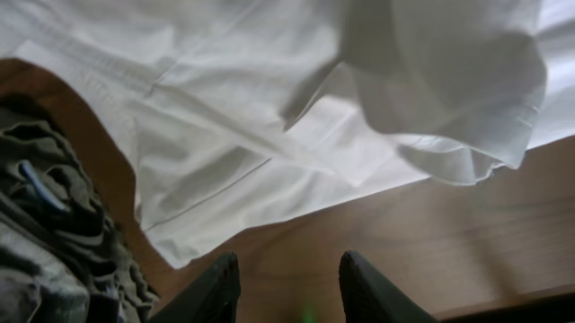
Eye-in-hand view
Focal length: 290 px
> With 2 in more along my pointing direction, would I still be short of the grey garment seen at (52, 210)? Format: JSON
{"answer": true}
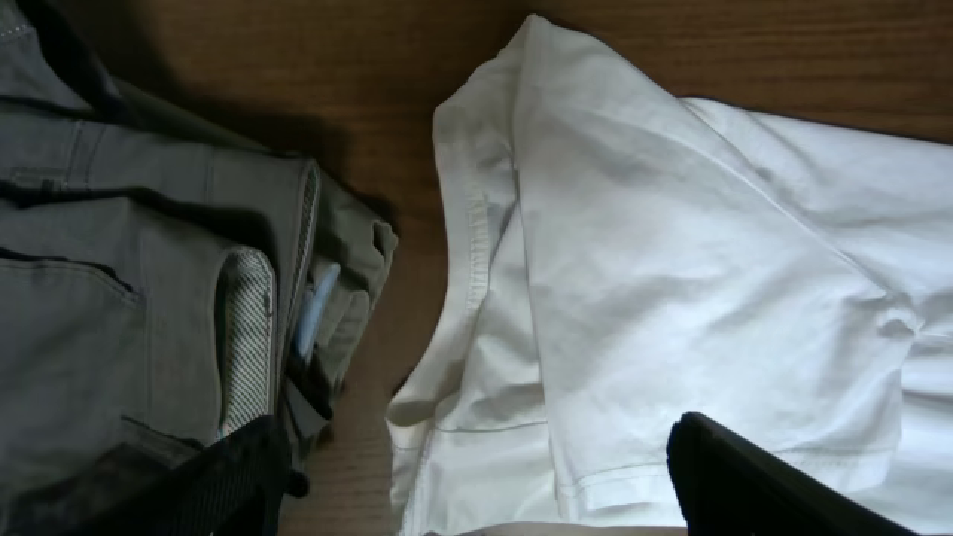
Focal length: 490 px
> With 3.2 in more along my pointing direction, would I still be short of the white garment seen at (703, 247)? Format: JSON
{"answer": true}
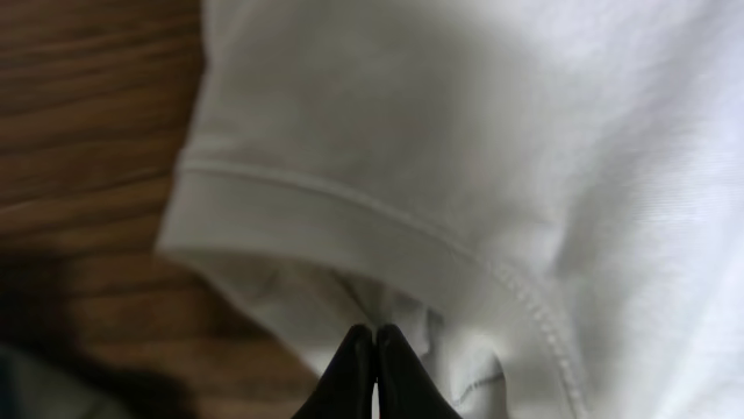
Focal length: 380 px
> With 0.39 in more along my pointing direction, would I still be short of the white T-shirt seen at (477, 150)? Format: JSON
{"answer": true}
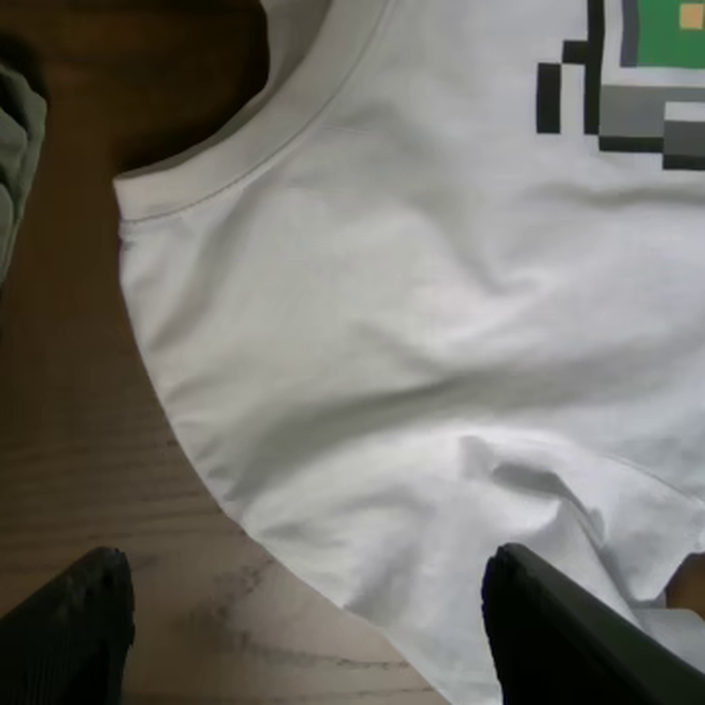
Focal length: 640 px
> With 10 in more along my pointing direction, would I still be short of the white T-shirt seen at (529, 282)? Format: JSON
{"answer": false}
